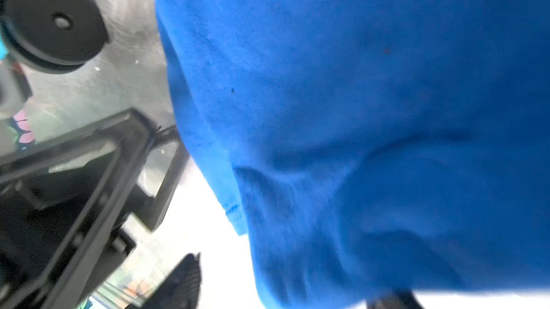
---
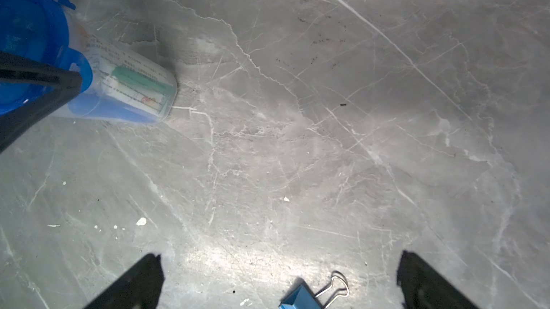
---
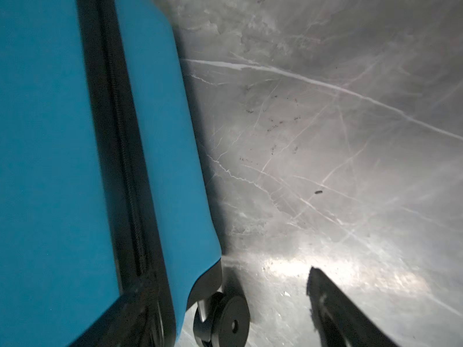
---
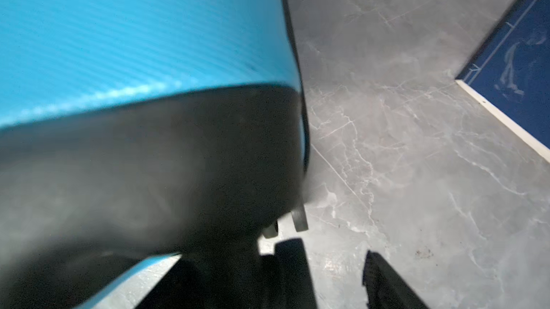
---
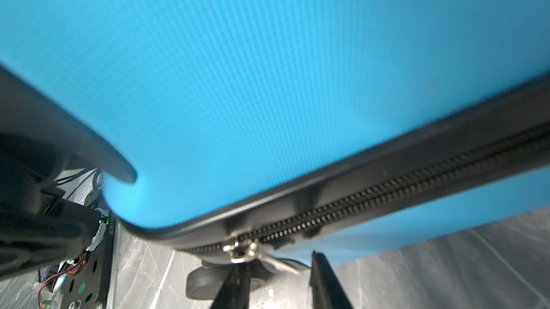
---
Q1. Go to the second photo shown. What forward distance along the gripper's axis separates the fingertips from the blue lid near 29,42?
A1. It's 0.100 metres.

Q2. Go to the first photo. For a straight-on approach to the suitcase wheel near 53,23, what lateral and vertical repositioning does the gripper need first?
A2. Shift it 0.166 metres to the left and 0.070 metres up.

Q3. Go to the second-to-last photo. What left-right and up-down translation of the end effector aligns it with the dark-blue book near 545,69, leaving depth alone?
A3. Translate 0.264 metres to the right and 0.028 metres up.

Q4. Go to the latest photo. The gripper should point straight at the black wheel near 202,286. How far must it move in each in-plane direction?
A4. Adjust 0.054 metres to the left and 0.088 metres down.

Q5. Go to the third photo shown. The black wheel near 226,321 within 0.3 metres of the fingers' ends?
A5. yes

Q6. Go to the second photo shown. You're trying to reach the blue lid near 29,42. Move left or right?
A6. The blue lid near 29,42? left.

